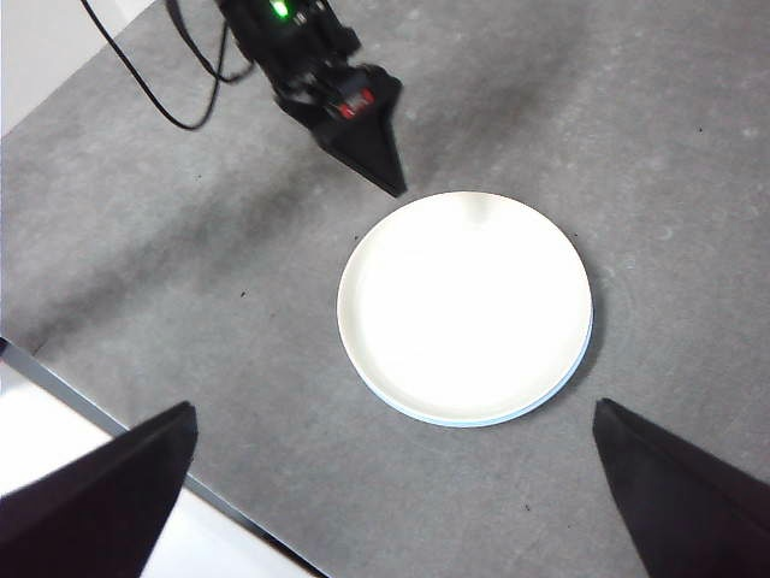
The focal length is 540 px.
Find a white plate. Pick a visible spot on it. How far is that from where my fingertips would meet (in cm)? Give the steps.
Where the fingertips would meet: pixel (398, 417), depth ≈ 12.3 cm
White plate: pixel (463, 300), depth ≈ 46.5 cm
Ahead = object depth − fingertip depth = 46.5 − 12.3 = 34.2 cm
Right of the fingertips ≈ 5.8 cm
Down from the fingertips ≈ -1.8 cm
Straight-line distance = √(ahead² + right² + down²) = √(34.2² + 5.8² + (-1.8)²) = 34.7 cm
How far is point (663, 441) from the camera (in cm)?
9.9
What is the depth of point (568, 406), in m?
0.41
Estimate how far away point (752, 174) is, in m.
0.47
